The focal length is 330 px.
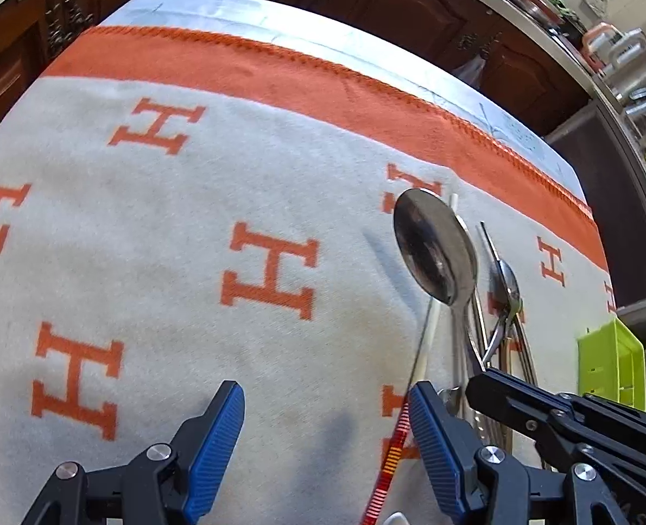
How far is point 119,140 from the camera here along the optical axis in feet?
0.524

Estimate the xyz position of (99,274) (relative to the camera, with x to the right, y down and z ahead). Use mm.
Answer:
(-104, 2, 131)

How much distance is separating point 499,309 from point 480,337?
35mm

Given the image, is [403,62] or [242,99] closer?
[242,99]

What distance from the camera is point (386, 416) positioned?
0.505ft

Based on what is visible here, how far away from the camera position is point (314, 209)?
0.186m

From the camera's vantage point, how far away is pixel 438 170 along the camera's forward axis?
243 millimetres

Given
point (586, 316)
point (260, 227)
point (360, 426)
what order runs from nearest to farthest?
point (360, 426), point (260, 227), point (586, 316)

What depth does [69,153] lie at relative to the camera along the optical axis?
5.73 inches

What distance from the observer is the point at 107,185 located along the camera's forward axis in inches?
5.82

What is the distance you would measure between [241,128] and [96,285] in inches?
4.88

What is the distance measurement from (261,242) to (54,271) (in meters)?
0.107

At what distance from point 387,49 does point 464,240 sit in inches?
11.07

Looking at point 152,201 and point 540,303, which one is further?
point 540,303

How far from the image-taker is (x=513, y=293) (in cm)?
21.0

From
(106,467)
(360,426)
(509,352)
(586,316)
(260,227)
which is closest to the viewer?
(106,467)

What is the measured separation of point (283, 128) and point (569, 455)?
22.4 cm

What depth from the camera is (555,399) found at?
0.375 ft

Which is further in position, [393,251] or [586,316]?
[586,316]

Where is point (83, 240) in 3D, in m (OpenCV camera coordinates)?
(-0.117, -0.015, 0.133)

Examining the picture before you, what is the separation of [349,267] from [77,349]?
14.3cm

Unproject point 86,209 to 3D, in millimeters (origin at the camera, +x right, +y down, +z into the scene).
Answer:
(-121, -31, 139)

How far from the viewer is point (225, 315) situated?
14.6cm
